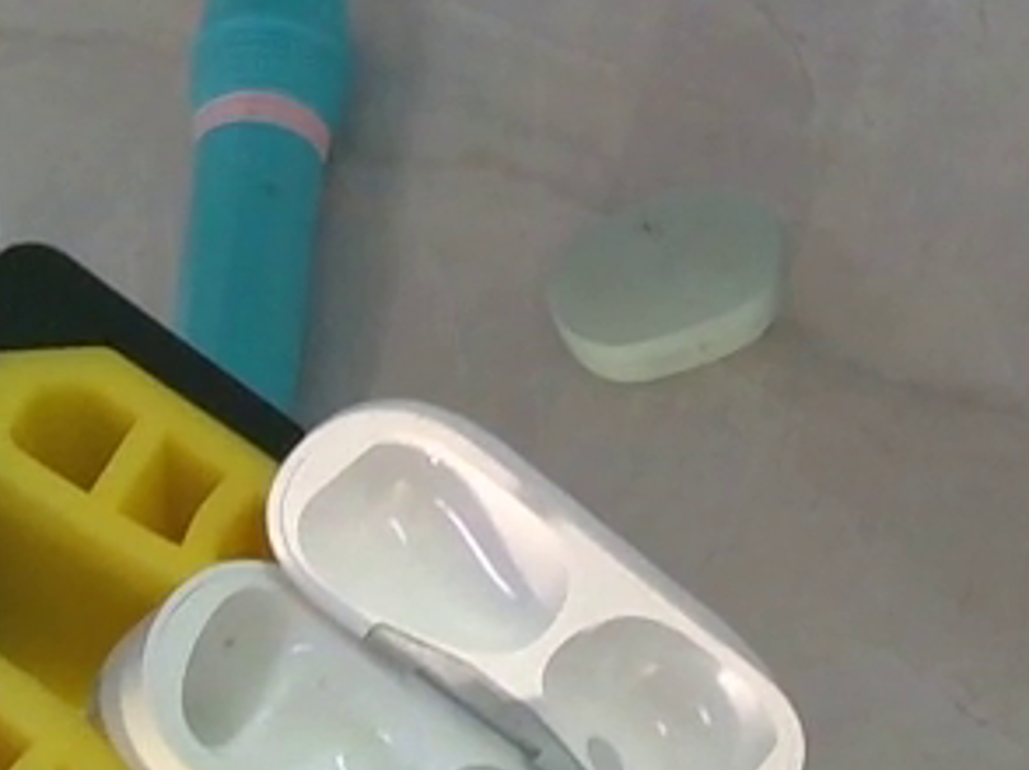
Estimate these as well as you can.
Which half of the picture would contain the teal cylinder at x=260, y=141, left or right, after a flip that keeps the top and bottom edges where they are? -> Right
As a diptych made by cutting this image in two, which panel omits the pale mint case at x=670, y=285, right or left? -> Left
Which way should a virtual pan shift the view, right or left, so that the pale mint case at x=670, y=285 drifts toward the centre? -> Right
